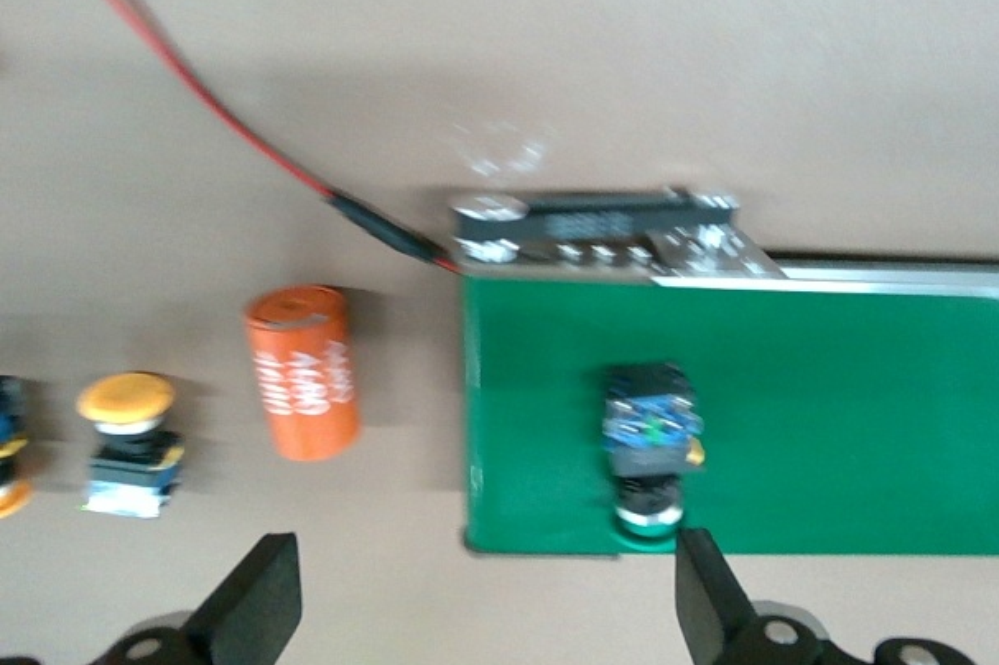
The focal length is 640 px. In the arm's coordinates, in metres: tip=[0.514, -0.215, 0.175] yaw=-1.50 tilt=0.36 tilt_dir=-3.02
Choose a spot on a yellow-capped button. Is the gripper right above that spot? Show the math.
Yellow-capped button: at (130, 441)
Spot straight below the gripper: (501, 329)
Error right in the picture ≈ -0.201 m
Error up in the picture ≈ -0.082 m
Picture right, in the arm's axes = (cos(yaw), sin(yaw)) = (cos(-1.50), sin(-1.50)) = (0.071, -0.997)
Picture up, in the arm's axes = (-sin(yaw), cos(yaw)) = (0.997, 0.071)
Move = error right × picture right + error up × picture up = -0.201 × (0.071, -0.997) + (-0.082) × (0.997, 0.071) = (-0.096, 0.195) m
Target = tip + move = (0.514, -0.215) + (-0.096, 0.195) = (0.418, -0.020) m
Distance to move = √((-0.096)² + 0.195²) = 0.217 m
Lined up (within 0.02 m)? 0.217 ≥ 0.02, so no
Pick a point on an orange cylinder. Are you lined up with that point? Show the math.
Orange cylinder: at (305, 371)
Spot straight below the gripper: (501, 329)
Error right in the picture ≈ -0.096 m
Error up in the picture ≈ -0.032 m
Picture right, in the arm's axes = (cos(yaw), sin(yaw)) = (cos(-1.50), sin(-1.50)) = (0.071, -0.997)
Picture up, in the arm's axes = (-sin(yaw), cos(yaw)) = (0.997, 0.071)
Move = error right × picture right + error up × picture up = -0.096 × (0.071, -0.997) + (-0.032) × (0.997, 0.071) = (-0.039, 0.093) m
Target = tip + move = (0.514, -0.215) + (-0.039, 0.093) = (0.475, -0.122) m
Distance to move = √((-0.039)² + 0.093²) = 0.101 m
Lined up (within 0.02 m)? 0.101 ≥ 0.02, so no
